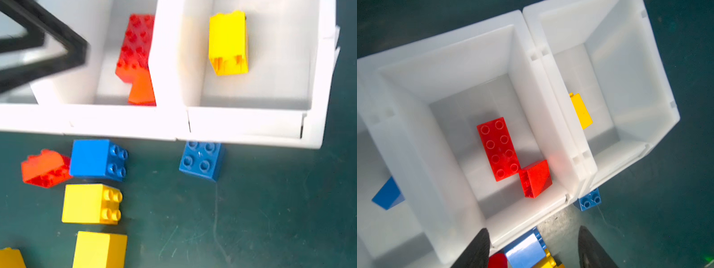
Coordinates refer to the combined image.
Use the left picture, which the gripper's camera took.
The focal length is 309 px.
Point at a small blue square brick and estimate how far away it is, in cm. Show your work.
Pixel: (202, 159)
Edge pixels: (183, 153), (221, 163)
Size in pixels = √((221 − 183)² + (163 − 153)²) = 39 px
Real size ≈ 3.5 cm
Distance = focal length × real size / size in pixels = 309 × 3.5 / 39 = 27.7 cm
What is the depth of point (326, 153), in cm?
26.2
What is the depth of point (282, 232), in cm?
25.8
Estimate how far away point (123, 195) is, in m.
0.304
